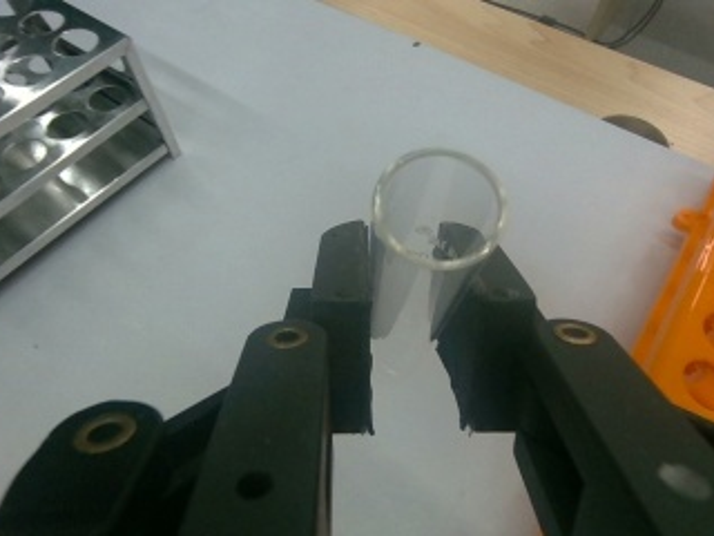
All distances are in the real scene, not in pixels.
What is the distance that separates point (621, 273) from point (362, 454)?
15.3 centimetres

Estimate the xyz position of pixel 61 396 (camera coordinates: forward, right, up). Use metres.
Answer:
(0.210, -0.127, -0.055)

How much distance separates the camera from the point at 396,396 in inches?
8.17

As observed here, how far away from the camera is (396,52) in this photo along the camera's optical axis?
1.058 ft

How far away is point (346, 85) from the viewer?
0.307 m

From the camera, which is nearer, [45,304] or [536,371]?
[536,371]

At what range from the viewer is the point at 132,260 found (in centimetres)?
24.4

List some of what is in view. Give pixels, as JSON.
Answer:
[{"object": "clear glass test tube", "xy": [436, 224]}]

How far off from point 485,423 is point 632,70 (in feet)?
1.171

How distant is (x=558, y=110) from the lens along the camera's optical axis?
29.4cm

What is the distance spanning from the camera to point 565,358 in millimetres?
68

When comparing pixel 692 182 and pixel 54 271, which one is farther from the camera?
pixel 692 182

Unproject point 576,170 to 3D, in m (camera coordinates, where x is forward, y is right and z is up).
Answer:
(0.270, 0.124, 0.055)

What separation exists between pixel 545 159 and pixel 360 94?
0.389 feet

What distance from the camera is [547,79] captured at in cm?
33.9

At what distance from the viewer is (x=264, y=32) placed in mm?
336

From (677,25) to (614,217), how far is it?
1.626 m

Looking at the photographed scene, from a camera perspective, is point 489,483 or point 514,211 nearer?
point 489,483
